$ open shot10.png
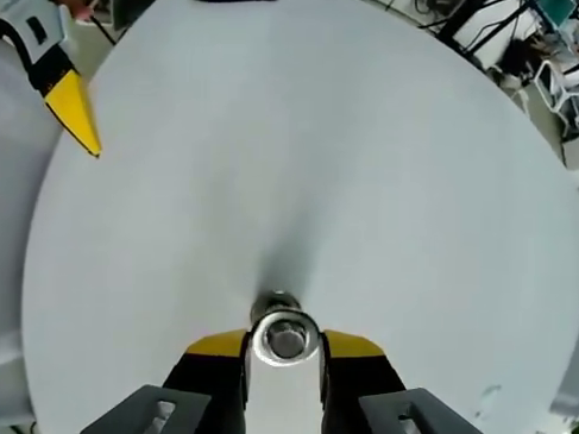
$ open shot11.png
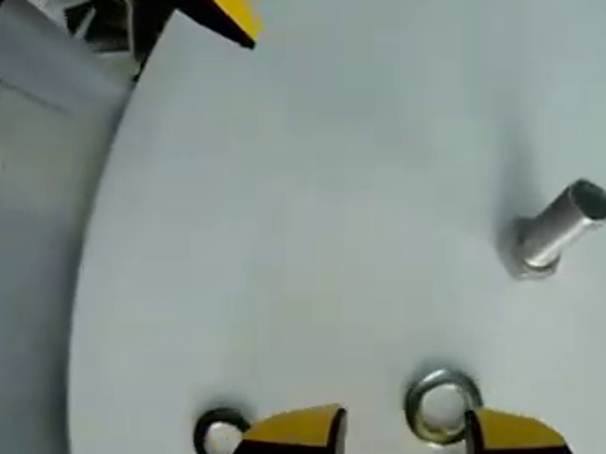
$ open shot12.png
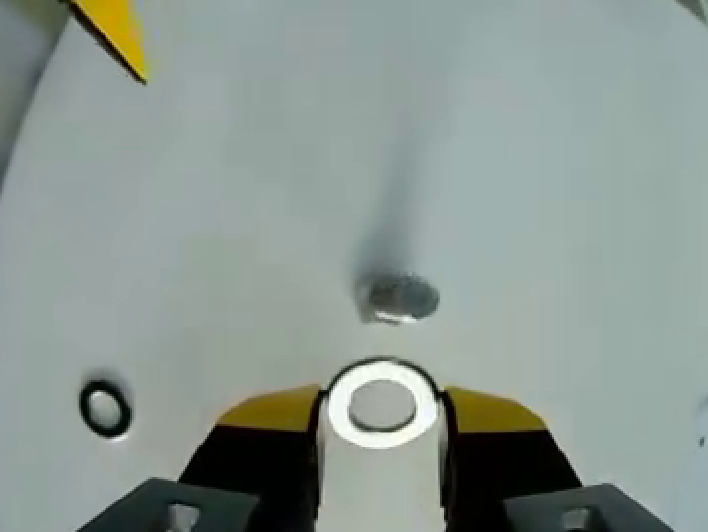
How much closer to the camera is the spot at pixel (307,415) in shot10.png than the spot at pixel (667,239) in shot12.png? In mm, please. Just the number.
97
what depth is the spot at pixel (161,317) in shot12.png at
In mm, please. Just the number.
211
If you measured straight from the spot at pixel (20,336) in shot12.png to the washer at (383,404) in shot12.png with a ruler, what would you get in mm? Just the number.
223
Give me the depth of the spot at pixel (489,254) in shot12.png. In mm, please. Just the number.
242
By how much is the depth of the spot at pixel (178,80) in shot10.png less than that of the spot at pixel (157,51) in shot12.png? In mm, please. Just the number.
30
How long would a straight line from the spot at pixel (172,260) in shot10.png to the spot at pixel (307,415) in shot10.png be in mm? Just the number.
177
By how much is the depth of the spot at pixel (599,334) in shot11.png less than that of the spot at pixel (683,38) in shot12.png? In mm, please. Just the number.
155
